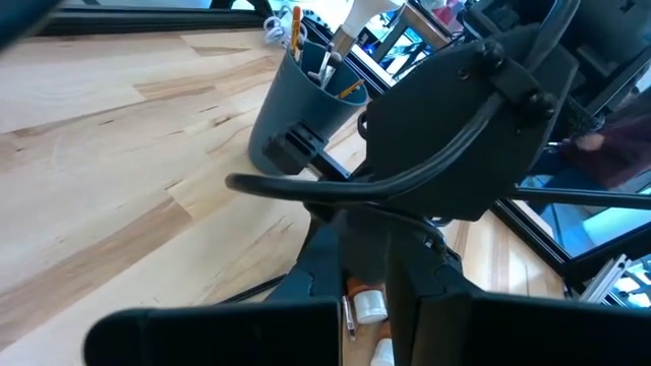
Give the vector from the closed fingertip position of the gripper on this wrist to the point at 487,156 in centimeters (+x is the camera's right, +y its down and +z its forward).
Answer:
(5.2, -3.1, 1.7)

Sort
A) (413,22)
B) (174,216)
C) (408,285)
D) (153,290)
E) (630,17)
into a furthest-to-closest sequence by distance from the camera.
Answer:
(413,22)
(174,216)
(153,290)
(630,17)
(408,285)

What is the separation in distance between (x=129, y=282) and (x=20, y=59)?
21.8 cm

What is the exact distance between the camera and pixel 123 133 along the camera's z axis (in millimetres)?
284

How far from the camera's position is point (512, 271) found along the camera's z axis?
53.0 centimetres

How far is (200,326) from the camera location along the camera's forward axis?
0.04 m

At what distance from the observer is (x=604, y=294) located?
21.74 inches

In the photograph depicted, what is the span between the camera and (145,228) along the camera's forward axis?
245 millimetres

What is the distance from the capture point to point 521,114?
0.387 feet

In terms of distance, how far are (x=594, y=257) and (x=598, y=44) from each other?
593 mm

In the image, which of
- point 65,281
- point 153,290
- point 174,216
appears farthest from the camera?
point 174,216

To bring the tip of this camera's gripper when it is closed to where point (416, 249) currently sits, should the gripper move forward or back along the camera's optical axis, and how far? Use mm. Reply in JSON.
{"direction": "back", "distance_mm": 26}

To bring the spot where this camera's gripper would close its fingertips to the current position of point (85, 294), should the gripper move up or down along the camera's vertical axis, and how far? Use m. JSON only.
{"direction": "down", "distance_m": 0.047}

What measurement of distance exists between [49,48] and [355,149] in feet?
1.17

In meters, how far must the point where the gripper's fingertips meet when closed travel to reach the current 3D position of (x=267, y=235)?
0.21

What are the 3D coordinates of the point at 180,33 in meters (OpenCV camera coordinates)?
(-0.190, -0.198, 0.423)

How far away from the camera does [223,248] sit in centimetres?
27.1

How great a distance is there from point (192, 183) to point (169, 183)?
2.0 cm

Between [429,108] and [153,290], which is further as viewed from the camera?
[153,290]

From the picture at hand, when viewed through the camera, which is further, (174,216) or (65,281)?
(174,216)

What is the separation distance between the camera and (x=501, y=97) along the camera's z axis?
0.12m

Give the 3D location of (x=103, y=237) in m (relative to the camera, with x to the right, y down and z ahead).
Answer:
(-0.154, 0.035, 0.225)

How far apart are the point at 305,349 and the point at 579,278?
763 mm

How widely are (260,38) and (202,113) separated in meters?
0.25

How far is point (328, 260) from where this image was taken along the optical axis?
0.08m

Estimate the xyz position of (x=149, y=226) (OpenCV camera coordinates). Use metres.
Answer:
(-0.135, 0.030, 0.247)

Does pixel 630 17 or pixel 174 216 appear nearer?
pixel 630 17
